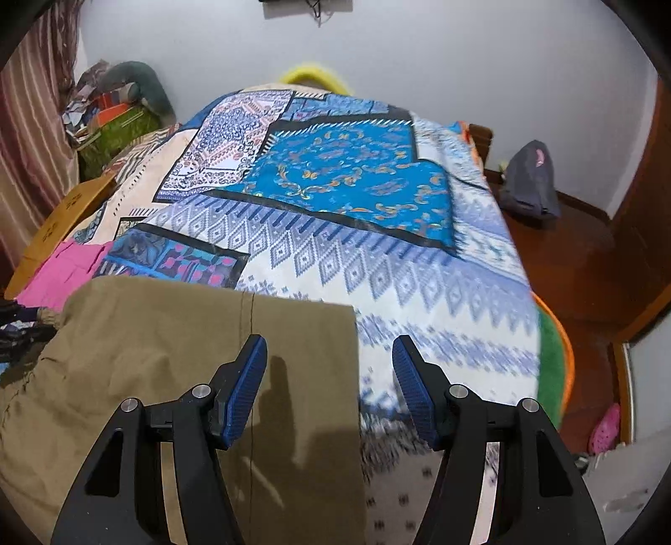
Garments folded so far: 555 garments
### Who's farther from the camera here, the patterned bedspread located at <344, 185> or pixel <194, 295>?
The patterned bedspread located at <344, 185>.

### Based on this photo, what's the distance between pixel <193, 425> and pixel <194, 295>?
Approx. 11.3 cm.

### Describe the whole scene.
Two black gripper fingers with blue pads reach into a bedroom, with a brown cloth in front of the left one. Patchwork fabric in blue and white covers the large surface ahead. A striped curtain hangs on the left, and a reddish-brown floor and a pale wall can be seen at the back.

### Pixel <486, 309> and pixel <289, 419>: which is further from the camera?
Pixel <486, 309>.

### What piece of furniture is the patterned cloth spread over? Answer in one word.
Bed

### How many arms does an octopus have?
Eight arms

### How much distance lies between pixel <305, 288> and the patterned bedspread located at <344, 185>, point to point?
Approx. 10.5 cm.

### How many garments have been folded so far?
555 garments

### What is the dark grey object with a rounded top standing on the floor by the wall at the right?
A backpack or bag

